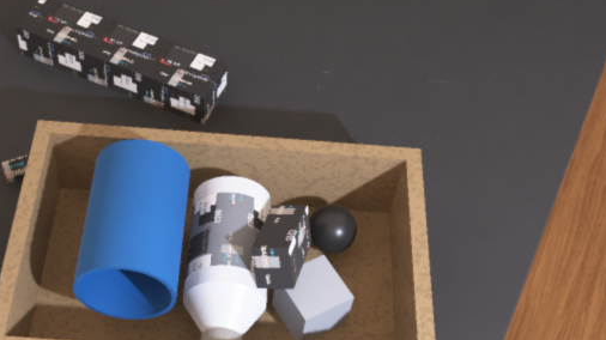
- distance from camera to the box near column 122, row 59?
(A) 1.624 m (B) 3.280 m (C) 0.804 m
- C
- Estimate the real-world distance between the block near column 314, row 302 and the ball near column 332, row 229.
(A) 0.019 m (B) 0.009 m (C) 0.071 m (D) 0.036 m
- C
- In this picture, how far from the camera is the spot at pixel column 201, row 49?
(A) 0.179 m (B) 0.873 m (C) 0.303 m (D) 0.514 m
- B
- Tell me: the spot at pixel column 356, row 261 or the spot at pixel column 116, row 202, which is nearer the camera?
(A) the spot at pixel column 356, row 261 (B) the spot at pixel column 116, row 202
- B
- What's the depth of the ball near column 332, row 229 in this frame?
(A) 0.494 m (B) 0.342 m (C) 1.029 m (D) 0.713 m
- D
